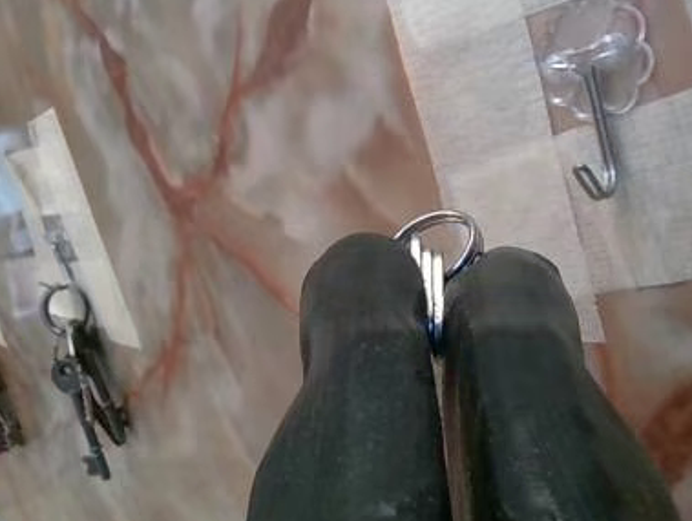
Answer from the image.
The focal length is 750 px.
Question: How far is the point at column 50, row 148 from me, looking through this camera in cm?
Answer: 35.2cm

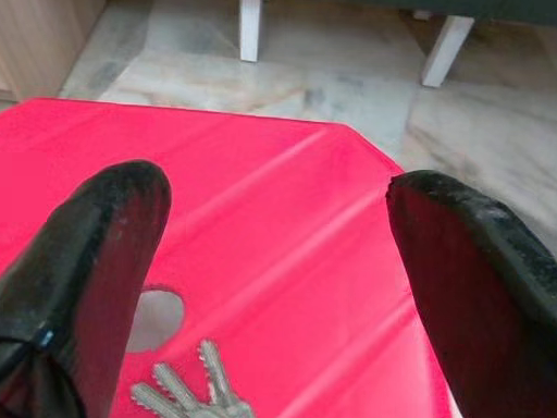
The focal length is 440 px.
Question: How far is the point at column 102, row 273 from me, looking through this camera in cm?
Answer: 6.3cm

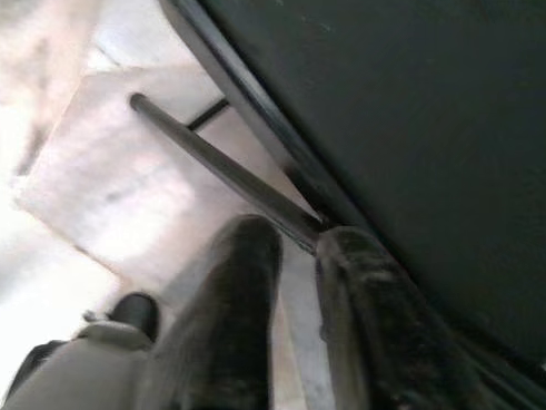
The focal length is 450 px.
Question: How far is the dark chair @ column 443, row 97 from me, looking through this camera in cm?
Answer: 28.1cm

